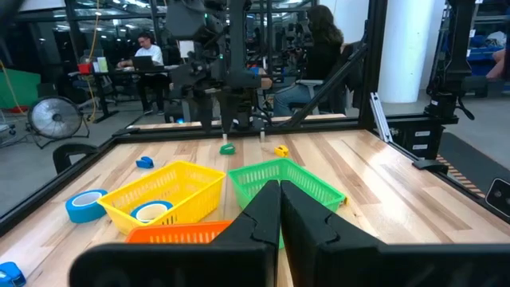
**If the blue tape roll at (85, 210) were reflected across the gripper in the camera view, which side of the gripper would it end up on, right or left?**
right

**Judging by the camera image, is 'the gripper is not to the right of the blue tape roll' false or true?**
false

